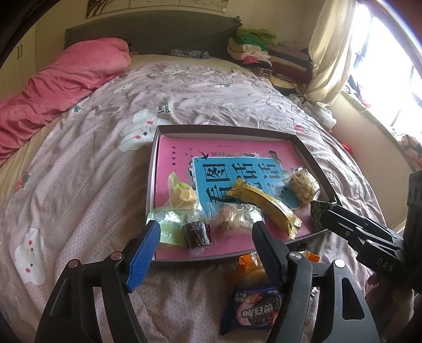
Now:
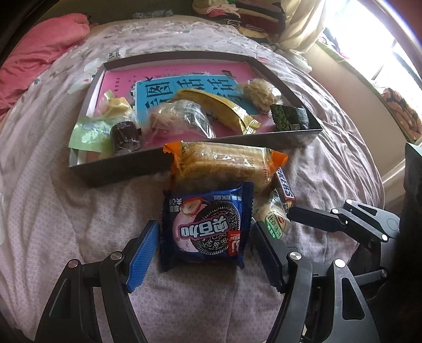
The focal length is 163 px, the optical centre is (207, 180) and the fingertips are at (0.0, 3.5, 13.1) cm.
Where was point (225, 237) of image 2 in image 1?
[270, 315]
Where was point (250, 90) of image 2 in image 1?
[295, 184]
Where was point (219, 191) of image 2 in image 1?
[271, 288]
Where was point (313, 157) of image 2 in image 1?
[336, 241]
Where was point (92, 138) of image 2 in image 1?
[167, 231]
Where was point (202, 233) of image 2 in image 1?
[256, 314]
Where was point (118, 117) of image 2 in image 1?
[186, 209]
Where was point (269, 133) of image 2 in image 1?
[308, 236]
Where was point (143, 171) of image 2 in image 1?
[210, 263]
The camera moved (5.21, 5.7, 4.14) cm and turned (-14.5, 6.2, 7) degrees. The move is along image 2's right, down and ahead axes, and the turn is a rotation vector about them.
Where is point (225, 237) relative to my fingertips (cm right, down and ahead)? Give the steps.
Same point in image 1: (270, 315)
Lens distortion: too large to triangulate
Depth by eye ≈ 11.2 cm
Right of the camera ≈ 1.3 cm
Down from the camera ≈ 4.1 cm
From the fingertips = (right, down, depth) − fingertips = (1.3, 4.1, 11.2) − (0.0, 3.5, 13.1) = (1.3, 0.6, -1.9) cm
Between the fingers? yes
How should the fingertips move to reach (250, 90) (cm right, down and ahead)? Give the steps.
Same point in image 1: (295, 184)
Lens distortion: too large to triangulate
Depth by eye ≈ 20.2 cm
Right of the camera ≈ 6.1 cm
Down from the camera ≈ -12.8 cm
From the fingertips = (right, down, depth) − fingertips = (6.1, -12.8, 20.2) − (0.0, 3.5, 13.1) = (6.1, -16.3, 7.1) cm
Between the fingers? no
